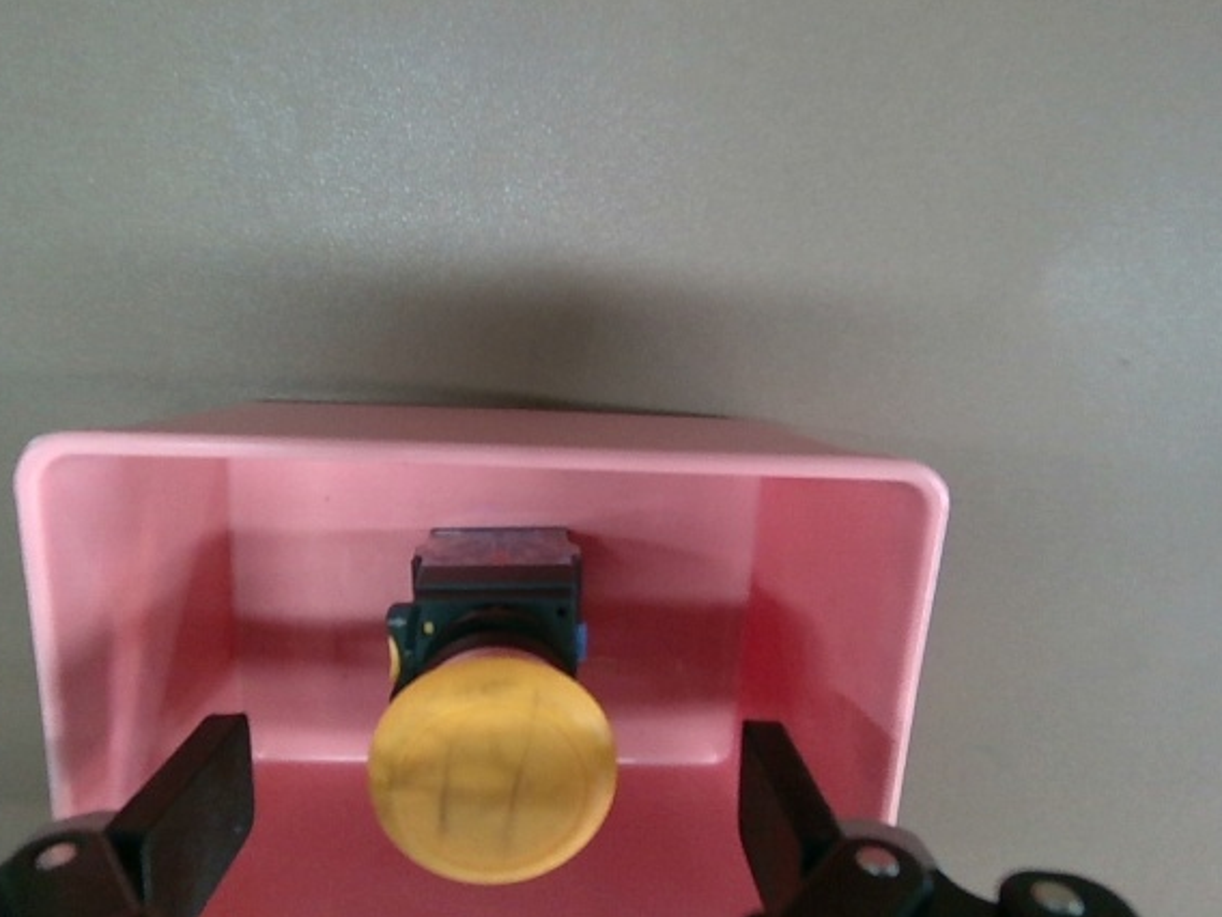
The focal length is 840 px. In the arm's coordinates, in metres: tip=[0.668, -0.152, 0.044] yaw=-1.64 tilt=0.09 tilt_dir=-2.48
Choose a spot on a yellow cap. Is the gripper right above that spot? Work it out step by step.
Yellow cap: pixel (491, 786)
Spot straight below the gripper: (503, 741)
Gap right in the picture ~ -0.002 m
Gap up in the picture ~ 0.014 m (measured in the arm's xy plane; from this camera angle, the point appears below the landing spot)
Picture right, in the arm's axes = (cos(yaw), sin(yaw)) = (cos(-1.64), sin(-1.64)) = (-0.069, -0.998)
Picture up, in the arm's axes = (-sin(yaw), cos(yaw)) = (0.998, -0.069)
Move = gap right * picture right + gap up * picture up = -0.002 * (-0.069, -0.998) + 0.014 * (0.998, -0.069) = (0.014, 0.001) m
New position = tip + move = (0.668, -0.152) + (0.014, 0.001) = (0.682, -0.151) m
Distance to move = sqrt(0.014**2 + 0.001**2) = 0.014 m
Lined up (within 0.02 m)? 0.014 < 0.02, so yes
